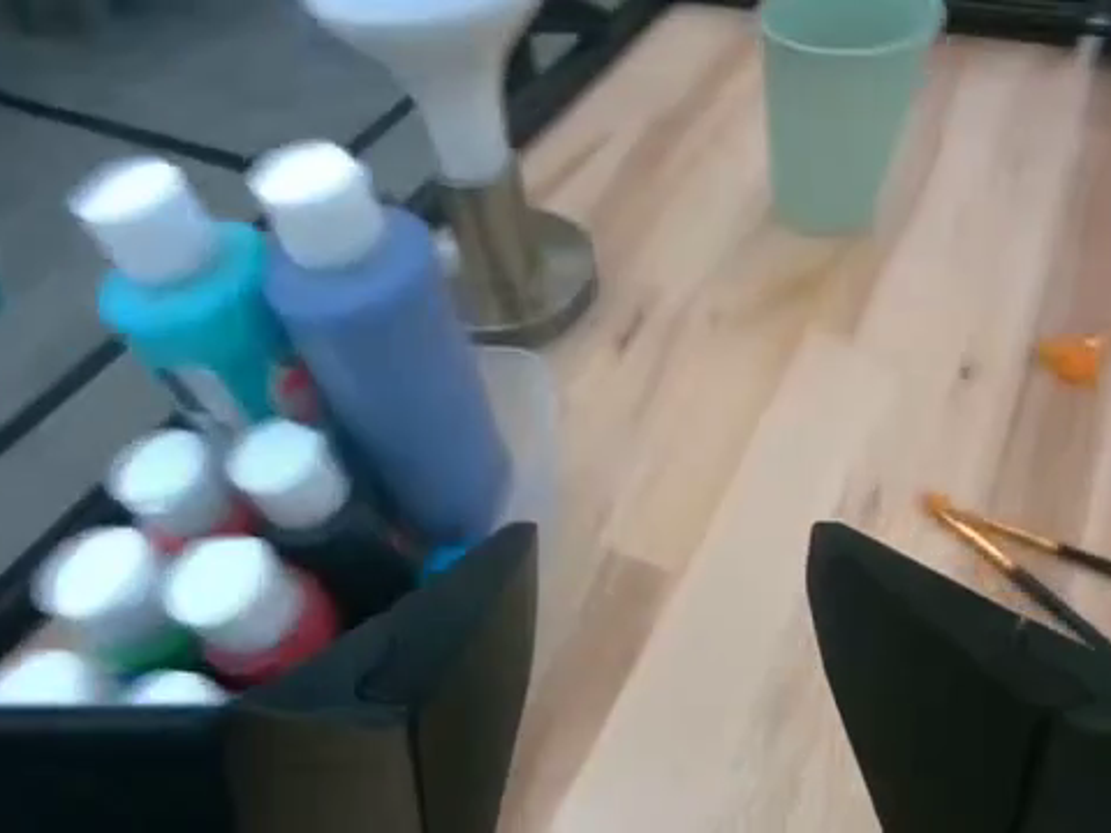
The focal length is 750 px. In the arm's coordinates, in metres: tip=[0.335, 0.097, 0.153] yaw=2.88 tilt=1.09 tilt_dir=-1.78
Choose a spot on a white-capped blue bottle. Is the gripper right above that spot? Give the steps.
White-capped blue bottle: at (184, 308)
Going straight down, the gripper lands: below the image
Offset right in the image ≈ -0.133 m
Offset up in the image ≈ 0.102 m
Image right, in the arm's axes = (cos(yaw), sin(yaw)) = (cos(2.88), sin(2.88)) = (-0.966, 0.259)
Image up, in the arm's axes = (-sin(yaw), cos(yaw)) = (-0.259, -0.966)
Move = offset right × image right + offset up × image up = -0.133 × (-0.966, 0.259) + 0.102 × (-0.259, -0.966) = (0.102, -0.133) m
Target = tip + move = (0.335, 0.097) + (0.102, -0.133) = (0.437, -0.036) m
Distance to move = √(0.102² + (-0.133)²) = 0.168 m
Lined up (within 0.02 m)? 0.168 ≥ 0.02, so no
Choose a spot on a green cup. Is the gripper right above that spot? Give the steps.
Green cup: at (827, 70)
Going straight down, the gripper lands: below the image
Offset right in the image ≈ 0.077 m
Offset up in the image ≈ 0.274 m
Image right, in the arm's axes = (cos(yaw), sin(yaw)) = (cos(2.88), sin(2.88)) = (-0.966, 0.259)
Image up, in the arm's axes = (-sin(yaw), cos(yaw)) = (-0.259, -0.966)
Move = offset right × image right + offset up × image up = 0.077 × (-0.966, 0.259) + 0.274 × (-0.259, -0.966) = (-0.145, -0.245) m
Target = tip + move = (0.335, 0.097) + (-0.145, -0.245) = (0.190, -0.148) m
Distance to move = √((-0.145)² + (-0.245)²) = 0.285 m
Lined up (within 0.02 m)? 0.285 ≥ 0.02, so no
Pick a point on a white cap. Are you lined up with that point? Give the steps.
White cap: at (142, 216)
Going straight down, the gripper lands: below the image
Offset right in the image ≈ -0.133 m
Offset up in the image ≈ 0.109 m
Image right, in the arm's axes = (cos(yaw), sin(yaw)) = (cos(2.88), sin(2.88)) = (-0.966, 0.259)
Image up, in the arm's axes = (-sin(yaw), cos(yaw)) = (-0.259, -0.966)
Move = offset right × image right + offset up × image up = -0.133 × (-0.966, 0.259) + 0.109 × (-0.259, -0.966) = (0.100, -0.140) m
Target = tip + move = (0.335, 0.097) + (0.100, -0.140) = (0.435, -0.043) m
Distance to move = √(0.100² + (-0.140)²) = 0.172 m
Lined up (within 0.02 m)? 0.172 ≥ 0.02, so no
